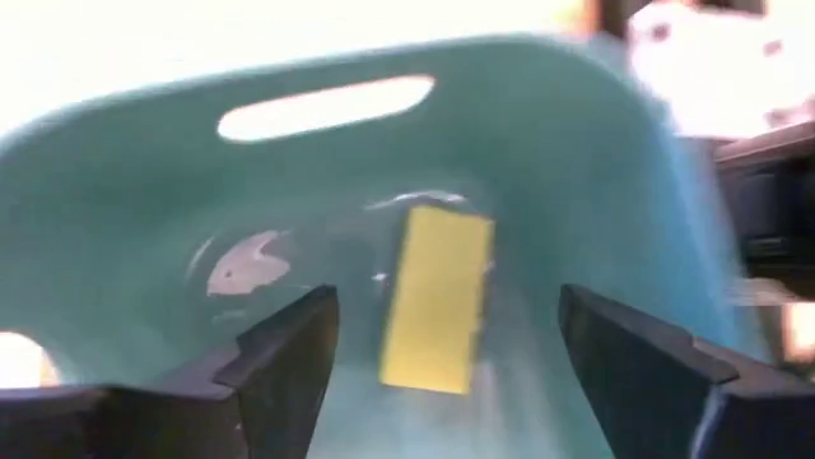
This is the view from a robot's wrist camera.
To center the teal bin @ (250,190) on the tool axis, the gripper moves 6.8 cm left and 1.9 cm up.
Projected onto the approach axis, the distance from the fingertips to the teal bin comes to 4.3 cm.
